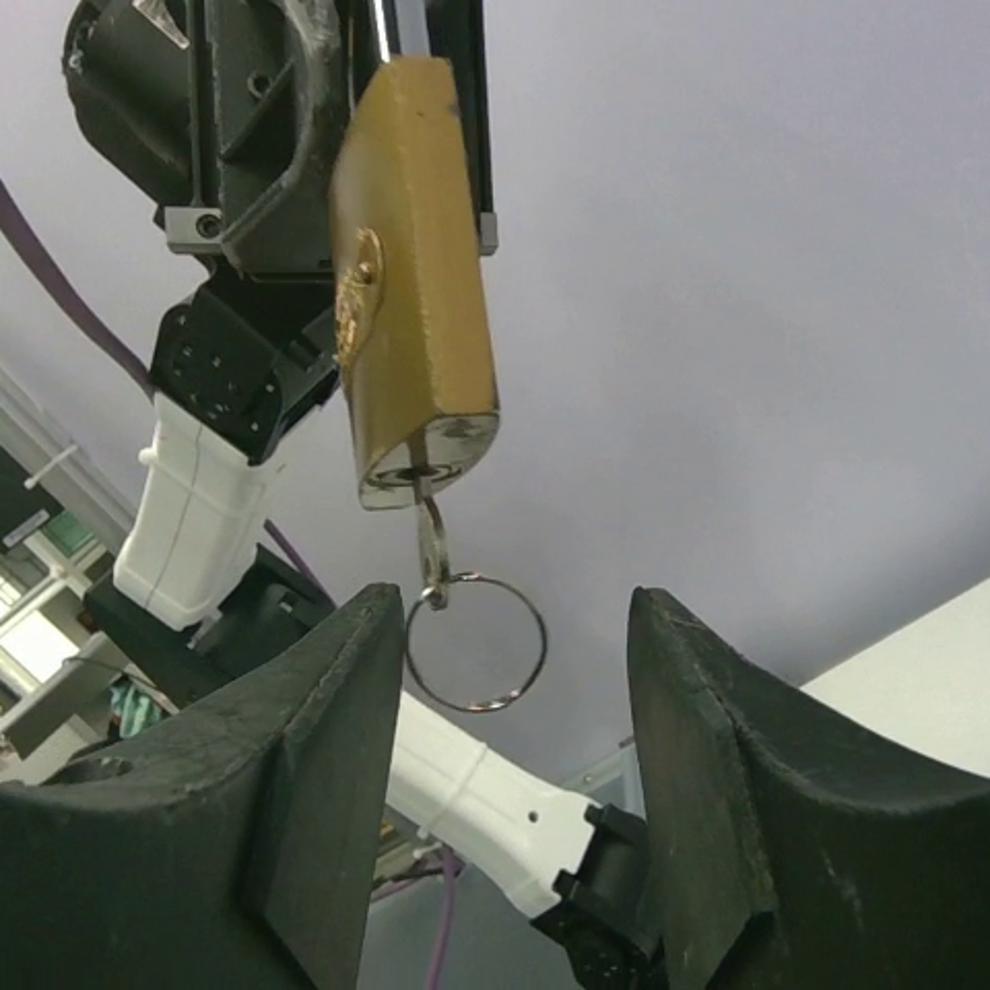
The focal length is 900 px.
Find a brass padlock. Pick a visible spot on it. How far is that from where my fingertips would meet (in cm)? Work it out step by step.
Where the fingertips would meet: at (513, 604), depth ≈ 14.9 cm
Brass padlock: at (413, 318), depth ≈ 11.9 cm
Forward = object depth − fingertip depth = 11.9 − 14.9 = -3.0 cm
Right of the fingertips ≈ -1.3 cm
Down from the fingertips ≈ -4.1 cm
Distance = √(forward² + right² + down²) = √((-3.0)² + (-1.3)² + (-4.1)²) = 5.2 cm
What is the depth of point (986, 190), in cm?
64.9
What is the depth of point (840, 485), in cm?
74.6
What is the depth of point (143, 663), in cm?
49.4
